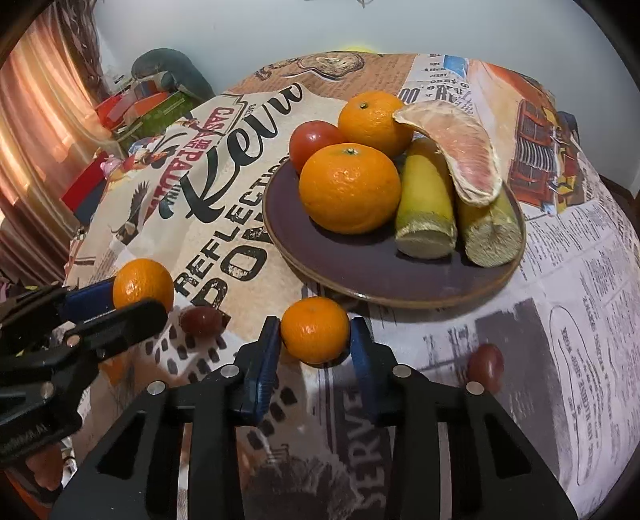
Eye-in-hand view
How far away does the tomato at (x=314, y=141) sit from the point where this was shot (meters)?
0.17 m or so.

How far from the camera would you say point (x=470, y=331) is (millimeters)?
That's 111 mm.

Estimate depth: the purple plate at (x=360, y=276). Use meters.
Depth: 0.13 m.

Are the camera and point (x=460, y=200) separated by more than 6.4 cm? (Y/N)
Y.

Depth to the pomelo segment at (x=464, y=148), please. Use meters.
Around 0.11 m.

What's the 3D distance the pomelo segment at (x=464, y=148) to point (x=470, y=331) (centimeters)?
roughly 10 cm

